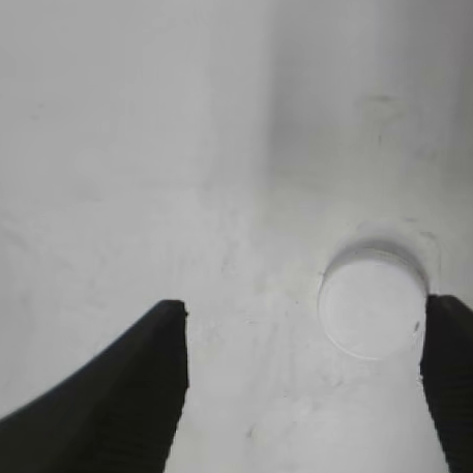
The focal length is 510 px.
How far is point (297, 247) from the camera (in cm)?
19.0
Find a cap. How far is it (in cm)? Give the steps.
Pixel: (373, 304)
Endpoints: (367, 360), (377, 238)
Apparent size = √((377 − 367)² + (360 − 238)²) = 122 px
Physical size ≈ 4.8 cm
Distance from the camera = focal length × physical size / apparent size = 510 × 4.8 / 122 = 20.1 cm
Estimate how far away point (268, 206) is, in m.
0.187
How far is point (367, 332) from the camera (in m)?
0.193
